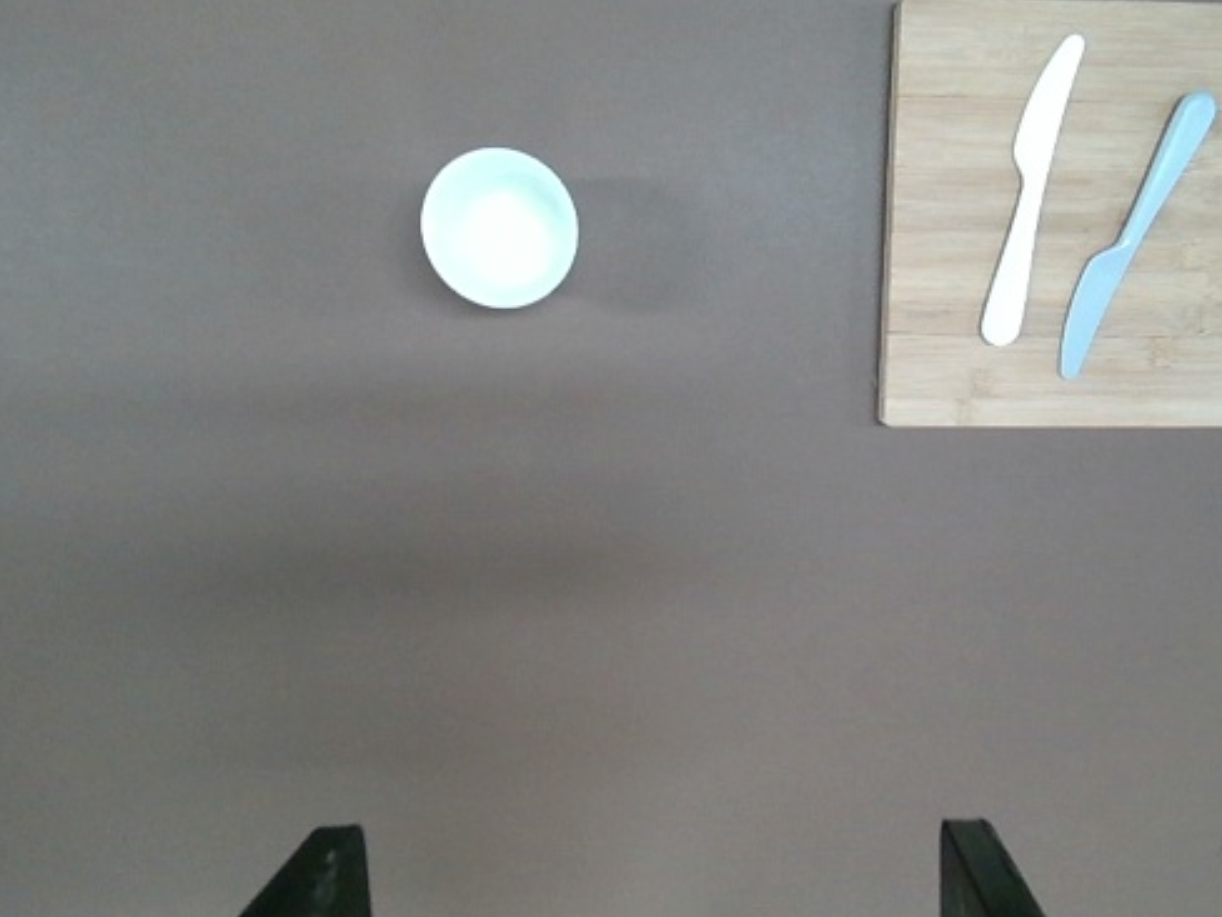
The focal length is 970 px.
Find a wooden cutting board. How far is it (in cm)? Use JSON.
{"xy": [1203, 341], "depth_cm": 57.6}
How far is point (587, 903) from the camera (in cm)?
64.3
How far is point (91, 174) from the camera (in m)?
0.53
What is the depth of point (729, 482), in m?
0.59
